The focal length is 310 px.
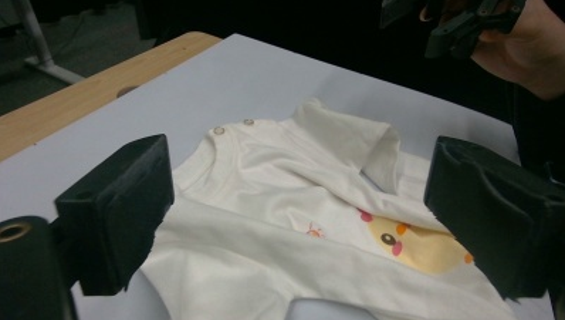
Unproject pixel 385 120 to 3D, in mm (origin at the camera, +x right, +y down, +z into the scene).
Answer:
(146, -56, 440)

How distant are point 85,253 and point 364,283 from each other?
213 mm

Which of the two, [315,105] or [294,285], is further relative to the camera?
[315,105]

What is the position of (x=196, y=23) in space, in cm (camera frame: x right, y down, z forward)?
(-37.5, -59.4, 133.6)

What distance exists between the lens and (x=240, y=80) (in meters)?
0.463

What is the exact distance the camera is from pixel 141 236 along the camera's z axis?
77mm

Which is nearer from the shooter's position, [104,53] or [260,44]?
[260,44]

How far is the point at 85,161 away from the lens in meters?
0.305

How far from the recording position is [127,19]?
2.054 m

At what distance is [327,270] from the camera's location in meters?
0.238

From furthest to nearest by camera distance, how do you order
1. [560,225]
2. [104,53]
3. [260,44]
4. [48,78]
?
[104,53] → [48,78] → [260,44] → [560,225]

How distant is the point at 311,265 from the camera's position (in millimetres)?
239

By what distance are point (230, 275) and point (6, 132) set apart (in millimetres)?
314

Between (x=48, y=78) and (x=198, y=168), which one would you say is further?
(x=48, y=78)

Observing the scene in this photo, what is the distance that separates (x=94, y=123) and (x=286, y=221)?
249 mm

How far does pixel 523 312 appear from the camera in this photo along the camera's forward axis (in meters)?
0.256

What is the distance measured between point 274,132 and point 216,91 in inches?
4.73

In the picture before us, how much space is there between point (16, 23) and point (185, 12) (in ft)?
2.446

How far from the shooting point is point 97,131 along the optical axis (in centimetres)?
33.9

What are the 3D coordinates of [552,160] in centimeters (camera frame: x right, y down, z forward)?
(69.9, 0.0, 80.4)

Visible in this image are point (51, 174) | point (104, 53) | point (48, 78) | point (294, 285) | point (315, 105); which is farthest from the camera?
point (104, 53)

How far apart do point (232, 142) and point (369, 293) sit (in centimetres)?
20.8

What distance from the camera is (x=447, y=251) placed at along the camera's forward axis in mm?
267
